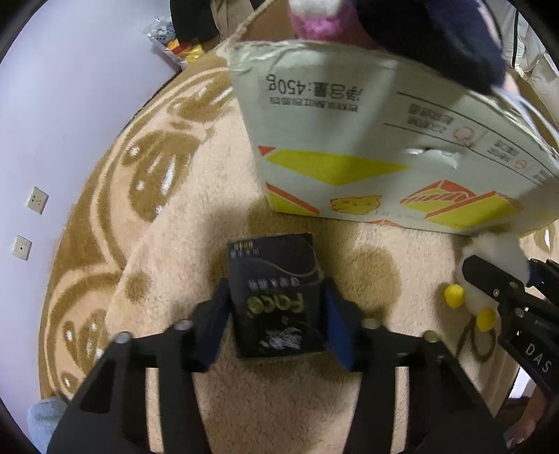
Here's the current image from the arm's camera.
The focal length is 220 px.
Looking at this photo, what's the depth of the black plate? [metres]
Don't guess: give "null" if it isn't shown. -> null
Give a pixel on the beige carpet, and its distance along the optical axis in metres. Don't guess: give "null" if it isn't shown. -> (x=182, y=195), 0.152m
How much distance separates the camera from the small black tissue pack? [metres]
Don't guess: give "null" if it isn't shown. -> 0.101m
